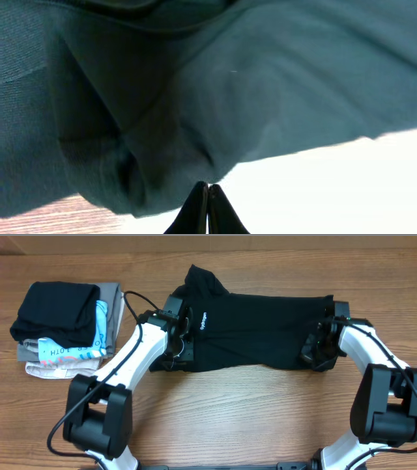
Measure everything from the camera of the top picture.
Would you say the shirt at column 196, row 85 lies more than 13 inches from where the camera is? Nope
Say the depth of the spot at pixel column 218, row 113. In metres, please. 0.141 metres
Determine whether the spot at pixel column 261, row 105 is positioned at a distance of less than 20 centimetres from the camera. Yep
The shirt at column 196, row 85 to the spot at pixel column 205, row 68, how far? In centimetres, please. 1.2 centimetres
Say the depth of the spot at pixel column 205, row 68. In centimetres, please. 12.8 centimetres
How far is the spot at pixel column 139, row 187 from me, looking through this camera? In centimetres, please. 14.4 centimetres
